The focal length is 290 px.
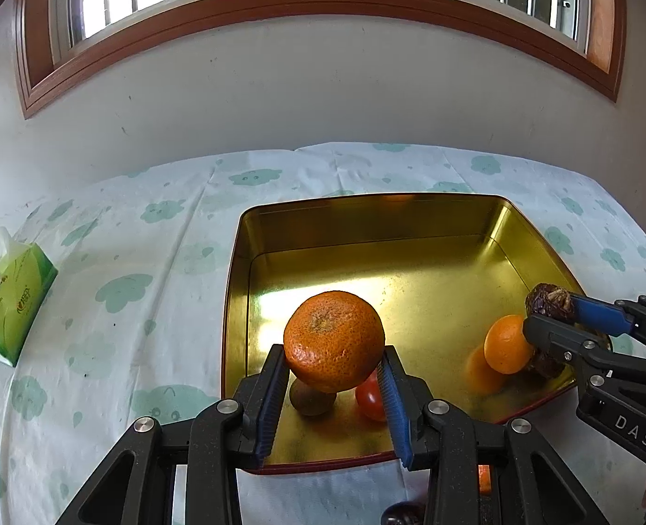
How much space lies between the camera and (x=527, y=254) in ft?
0.668

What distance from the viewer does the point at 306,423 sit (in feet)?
0.472

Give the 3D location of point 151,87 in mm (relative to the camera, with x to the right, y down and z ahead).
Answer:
(-338, -347, 408)

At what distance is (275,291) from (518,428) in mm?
184

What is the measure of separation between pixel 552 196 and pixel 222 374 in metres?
0.487

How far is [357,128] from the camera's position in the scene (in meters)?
0.507

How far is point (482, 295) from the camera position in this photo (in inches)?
8.12

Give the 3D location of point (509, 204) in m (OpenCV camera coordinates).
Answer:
(0.168, -0.055, 0.216)

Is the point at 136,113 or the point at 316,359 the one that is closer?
the point at 316,359

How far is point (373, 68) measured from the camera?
1.390ft

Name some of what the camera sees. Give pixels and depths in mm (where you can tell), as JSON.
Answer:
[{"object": "large orange mandarin", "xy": [333, 339], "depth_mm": 100}, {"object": "gold tin", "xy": [376, 222], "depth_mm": 236}, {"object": "green tissue pack", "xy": [10, 303]}, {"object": "small mandarin", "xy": [506, 344], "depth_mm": 144}, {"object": "small brown fruit", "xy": [311, 403], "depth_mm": 139}]

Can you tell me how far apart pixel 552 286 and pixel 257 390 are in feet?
0.560

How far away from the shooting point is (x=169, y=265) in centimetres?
23.9

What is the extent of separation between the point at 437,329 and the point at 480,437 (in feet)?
0.425

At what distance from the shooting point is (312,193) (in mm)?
313

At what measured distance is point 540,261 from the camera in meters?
0.187

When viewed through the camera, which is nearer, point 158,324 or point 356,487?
point 356,487

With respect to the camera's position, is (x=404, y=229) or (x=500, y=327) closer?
(x=500, y=327)
